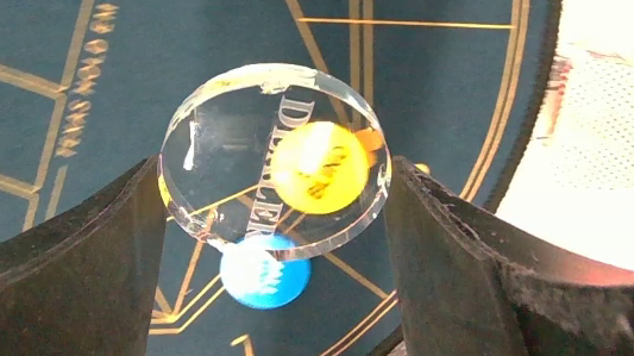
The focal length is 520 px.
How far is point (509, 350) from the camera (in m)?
0.07
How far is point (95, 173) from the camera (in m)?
0.29
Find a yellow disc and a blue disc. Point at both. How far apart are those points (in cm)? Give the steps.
Yellow disc: at (320, 156), depth ≈ 13.4 cm
Blue disc: at (264, 282), depth ≈ 29.6 cm
Difference across the image ≈ 9.1 cm
Depth difference = 29.6 - 13.4 = 16.2 cm
Straight-line distance = sqrt(difference across the image^2 + depth difference^2) = sqrt(9.1^2 + 16.2^2) = 18.6 cm
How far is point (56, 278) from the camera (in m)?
0.07
